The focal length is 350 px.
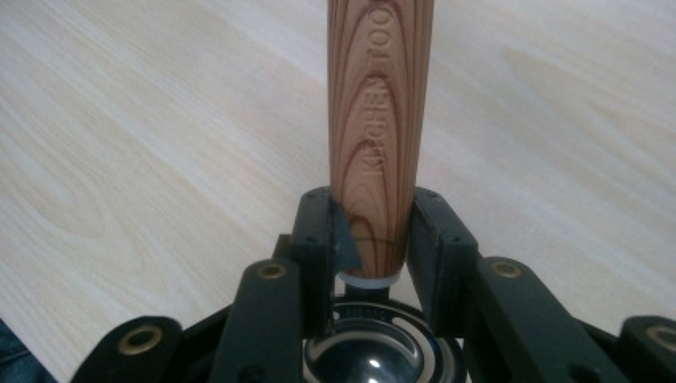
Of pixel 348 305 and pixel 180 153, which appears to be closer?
pixel 348 305

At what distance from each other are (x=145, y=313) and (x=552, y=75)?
0.23 metres

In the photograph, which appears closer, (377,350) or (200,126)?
(377,350)

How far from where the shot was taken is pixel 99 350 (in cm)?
5.5

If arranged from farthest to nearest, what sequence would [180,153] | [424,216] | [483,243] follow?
[180,153] > [483,243] > [424,216]

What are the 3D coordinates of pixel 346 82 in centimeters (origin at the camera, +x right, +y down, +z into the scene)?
(0.2, -2.5, 8.0)

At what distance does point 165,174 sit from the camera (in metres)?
0.18

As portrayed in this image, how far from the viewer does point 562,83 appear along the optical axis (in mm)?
165

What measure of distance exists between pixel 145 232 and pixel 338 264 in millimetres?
127

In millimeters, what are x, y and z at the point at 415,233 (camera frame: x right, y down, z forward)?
(21, 11, 92)

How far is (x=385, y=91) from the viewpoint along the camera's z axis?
79 millimetres

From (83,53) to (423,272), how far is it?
0.23m

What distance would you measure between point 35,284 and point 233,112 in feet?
0.43

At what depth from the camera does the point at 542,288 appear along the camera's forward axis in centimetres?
6.4

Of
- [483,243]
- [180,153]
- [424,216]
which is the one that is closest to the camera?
[424,216]

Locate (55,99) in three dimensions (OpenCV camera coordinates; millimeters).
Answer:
(-161, -52, 196)

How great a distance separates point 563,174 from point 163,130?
19.9 cm

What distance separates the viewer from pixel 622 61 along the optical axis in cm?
16.4

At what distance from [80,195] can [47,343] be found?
7.3 centimetres

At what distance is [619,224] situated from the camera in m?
0.15

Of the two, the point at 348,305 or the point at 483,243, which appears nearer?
the point at 348,305

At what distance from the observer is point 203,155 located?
17.9 centimetres

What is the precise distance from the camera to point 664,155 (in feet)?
0.50
